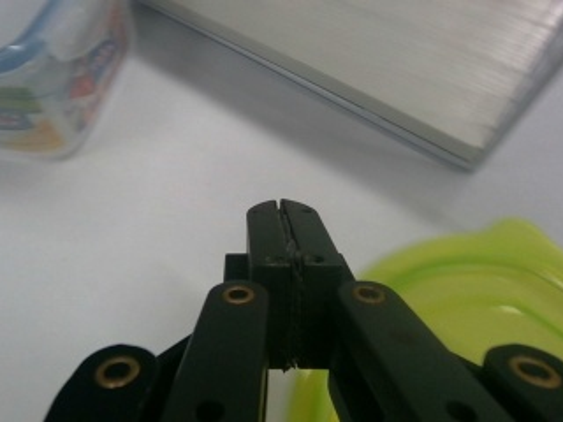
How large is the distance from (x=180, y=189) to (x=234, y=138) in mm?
43

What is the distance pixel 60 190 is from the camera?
0.186m

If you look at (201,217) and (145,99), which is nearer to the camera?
(201,217)

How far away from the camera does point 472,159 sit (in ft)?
0.649

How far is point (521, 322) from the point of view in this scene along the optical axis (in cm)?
16.3

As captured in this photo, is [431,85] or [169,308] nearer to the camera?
[169,308]

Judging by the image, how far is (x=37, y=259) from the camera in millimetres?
168

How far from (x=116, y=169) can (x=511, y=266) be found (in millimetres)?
192

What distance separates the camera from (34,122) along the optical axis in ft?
0.555

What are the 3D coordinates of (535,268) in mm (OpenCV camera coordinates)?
(109, 25, 175)

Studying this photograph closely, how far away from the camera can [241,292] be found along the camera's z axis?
7.3 centimetres

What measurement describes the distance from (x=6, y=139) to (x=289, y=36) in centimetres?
16.6

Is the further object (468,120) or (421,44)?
(421,44)

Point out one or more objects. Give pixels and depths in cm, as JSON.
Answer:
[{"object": "green lid", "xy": [489, 298], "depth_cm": 16.8}]

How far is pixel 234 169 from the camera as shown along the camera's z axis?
0.198 metres

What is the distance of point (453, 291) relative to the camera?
168mm

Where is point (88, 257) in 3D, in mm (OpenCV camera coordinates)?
(-89, 22, 169)

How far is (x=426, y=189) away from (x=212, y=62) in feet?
0.486
